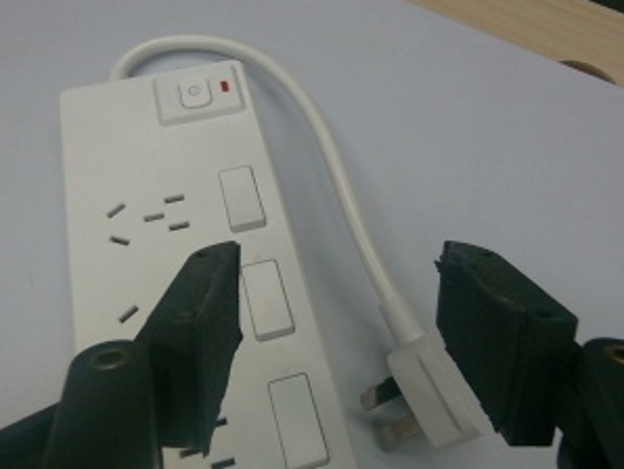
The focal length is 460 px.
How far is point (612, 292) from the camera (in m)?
0.199
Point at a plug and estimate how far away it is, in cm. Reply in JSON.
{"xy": [426, 380], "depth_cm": 14.7}
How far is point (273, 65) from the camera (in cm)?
22.8
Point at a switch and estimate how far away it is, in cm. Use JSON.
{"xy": [306, 453], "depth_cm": 14.4}
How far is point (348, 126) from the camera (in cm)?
23.3
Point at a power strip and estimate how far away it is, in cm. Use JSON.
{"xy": [170, 183], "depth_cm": 18.6}
